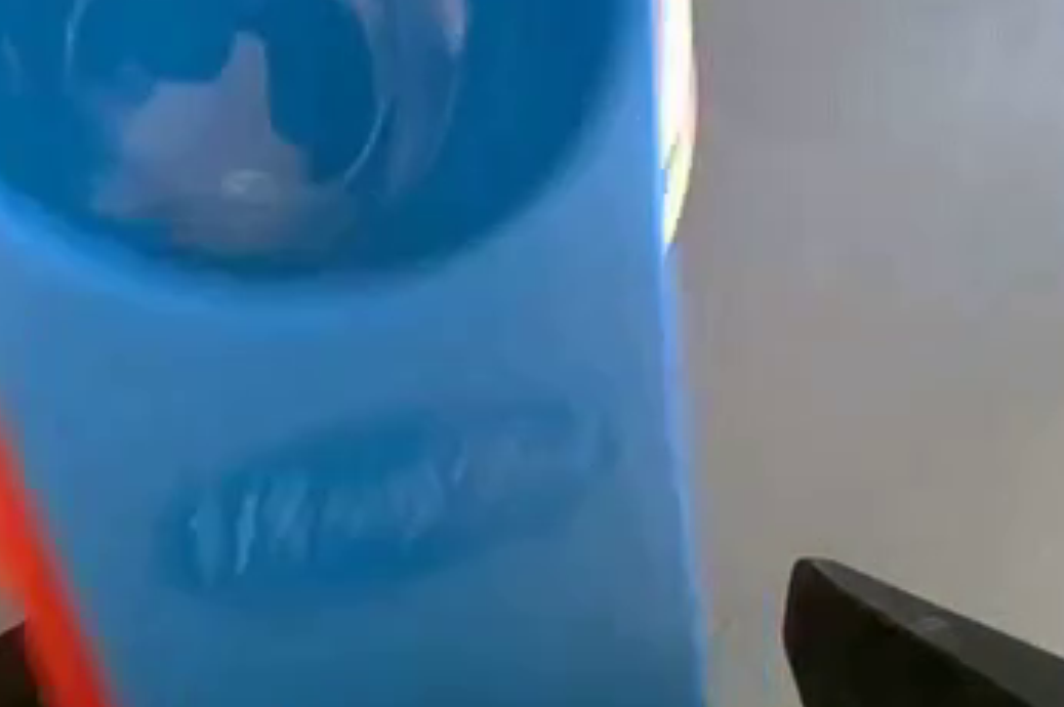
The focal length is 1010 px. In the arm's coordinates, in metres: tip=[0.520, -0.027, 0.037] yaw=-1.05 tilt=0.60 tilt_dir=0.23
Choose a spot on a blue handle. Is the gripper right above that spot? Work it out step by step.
Blue handle: at (419, 637)
Spot straight below the gripper: (513, 624)
Error right in the image ≈ -0.018 m
Error up in the image ≈ -0.003 m
Image right, in the arm's axes = (cos(yaw), sin(yaw)) = (cos(-1.05), sin(-1.05)) = (0.498, -0.867)
Image up, in the arm's axes = (-sin(yaw), cos(yaw)) = (0.867, 0.498)
Move = error right × image right + error up × image up = -0.018 × (0.498, -0.867) + (-0.003) × (0.867, 0.498) = (-0.012, 0.014) m
Goal = tip + move = (0.520, -0.027) + (-0.012, 0.014) = (0.508, -0.013) m
Length of the move = √((-0.012)² + 0.014²) = 0.018 m
Lined up (within 0.02 m)? 0.018 < 0.02, so yes
